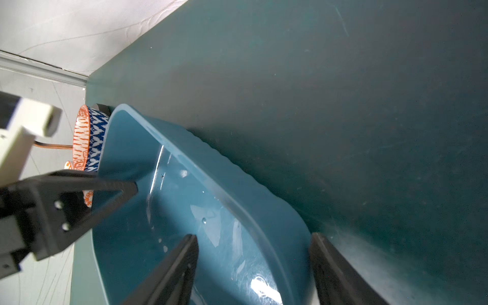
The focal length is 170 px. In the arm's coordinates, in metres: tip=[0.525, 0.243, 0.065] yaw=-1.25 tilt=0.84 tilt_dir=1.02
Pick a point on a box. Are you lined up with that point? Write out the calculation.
Box: pixel (211, 211)
Going straight down, the gripper lands at: (249, 246)
Gap right in the picture ~ -0.078 m
Gap up in the picture ~ 0.003 m
Picture right, in the arm's axes = (cos(yaw), sin(yaw)) = (cos(-1.25), sin(-1.25)) = (0.315, -0.949)
Picture up, in the arm's axes = (-sin(yaw), cos(yaw)) = (0.949, 0.315)
Move = gap right * picture right + gap up * picture up = -0.078 * (0.315, -0.949) + 0.003 * (0.949, 0.315) = (-0.022, 0.075) m
Target = tip + move = (0.525, 0.243) + (-0.022, 0.075) = (0.503, 0.318) m
Distance to move = sqrt((-0.022)**2 + 0.075**2) = 0.078 m
Lined up (within 0.02 m)? 0.078 >= 0.02, so no
